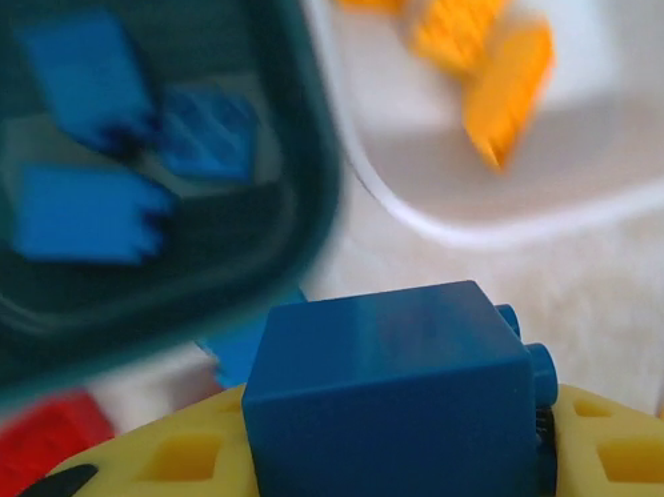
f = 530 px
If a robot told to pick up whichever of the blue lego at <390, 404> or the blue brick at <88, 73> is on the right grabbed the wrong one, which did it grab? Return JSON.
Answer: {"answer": "the blue brick"}
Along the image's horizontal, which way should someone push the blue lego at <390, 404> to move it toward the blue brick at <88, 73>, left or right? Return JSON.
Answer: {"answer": "left"}
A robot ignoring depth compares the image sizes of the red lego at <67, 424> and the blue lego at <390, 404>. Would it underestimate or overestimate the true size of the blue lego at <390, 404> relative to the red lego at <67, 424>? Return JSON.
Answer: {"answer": "overestimate"}
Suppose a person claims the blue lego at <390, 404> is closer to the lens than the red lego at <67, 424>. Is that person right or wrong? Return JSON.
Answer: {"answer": "right"}
